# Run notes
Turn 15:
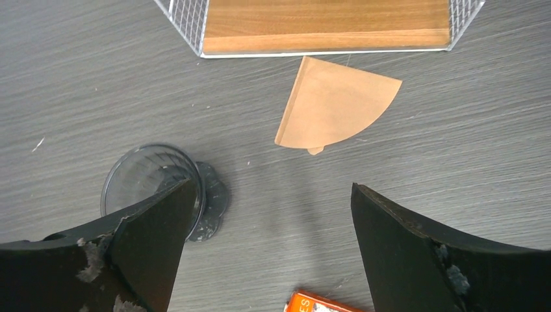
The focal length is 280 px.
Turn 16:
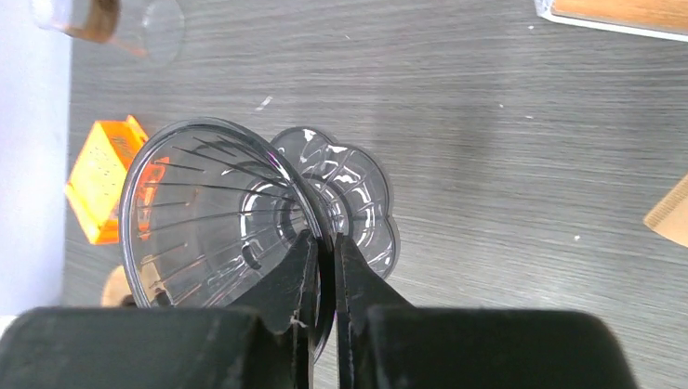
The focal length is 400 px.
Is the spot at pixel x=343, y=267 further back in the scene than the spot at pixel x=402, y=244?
no
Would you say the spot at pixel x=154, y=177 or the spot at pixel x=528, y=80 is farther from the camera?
spot at pixel x=528, y=80
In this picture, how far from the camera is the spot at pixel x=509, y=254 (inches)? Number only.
11.9
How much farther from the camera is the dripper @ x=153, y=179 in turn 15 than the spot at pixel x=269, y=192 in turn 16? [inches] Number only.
4.1
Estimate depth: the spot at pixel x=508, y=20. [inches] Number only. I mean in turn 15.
12.1
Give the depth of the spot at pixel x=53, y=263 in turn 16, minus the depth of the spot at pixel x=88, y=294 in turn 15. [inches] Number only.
25.7
